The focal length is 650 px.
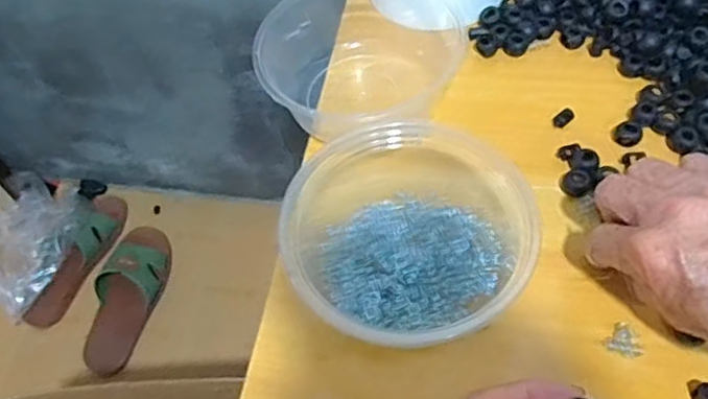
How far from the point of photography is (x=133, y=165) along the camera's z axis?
1.02 m

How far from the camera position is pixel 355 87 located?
496 mm

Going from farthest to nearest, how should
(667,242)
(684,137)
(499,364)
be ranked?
(684,137), (499,364), (667,242)

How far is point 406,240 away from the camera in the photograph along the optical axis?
1.269 feet

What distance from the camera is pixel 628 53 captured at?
1.567 feet

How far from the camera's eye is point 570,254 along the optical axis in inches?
15.68

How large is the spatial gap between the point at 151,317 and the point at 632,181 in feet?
2.52

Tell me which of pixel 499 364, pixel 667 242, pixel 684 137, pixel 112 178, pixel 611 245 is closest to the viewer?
pixel 667 242

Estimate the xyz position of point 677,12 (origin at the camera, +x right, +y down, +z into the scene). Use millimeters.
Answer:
(239, -138, 478)

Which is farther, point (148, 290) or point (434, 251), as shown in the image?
point (148, 290)

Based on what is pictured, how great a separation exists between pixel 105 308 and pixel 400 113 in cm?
65.4

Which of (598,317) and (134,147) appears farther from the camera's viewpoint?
(134,147)

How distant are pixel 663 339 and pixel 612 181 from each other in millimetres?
96

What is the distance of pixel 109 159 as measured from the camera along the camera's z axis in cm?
101.5

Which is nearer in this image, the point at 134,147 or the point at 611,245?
the point at 611,245

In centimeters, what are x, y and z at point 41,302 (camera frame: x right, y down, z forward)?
(-45.2, 14.9, 93.4)

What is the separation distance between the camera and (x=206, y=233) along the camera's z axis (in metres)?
1.03

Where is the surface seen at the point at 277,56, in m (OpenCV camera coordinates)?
(-0.054, -0.100, 0.455)

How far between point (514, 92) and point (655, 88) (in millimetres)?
97

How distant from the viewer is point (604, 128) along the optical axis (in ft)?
1.48

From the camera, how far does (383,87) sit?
0.49 meters

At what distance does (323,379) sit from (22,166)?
890mm

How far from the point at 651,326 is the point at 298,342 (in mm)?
202
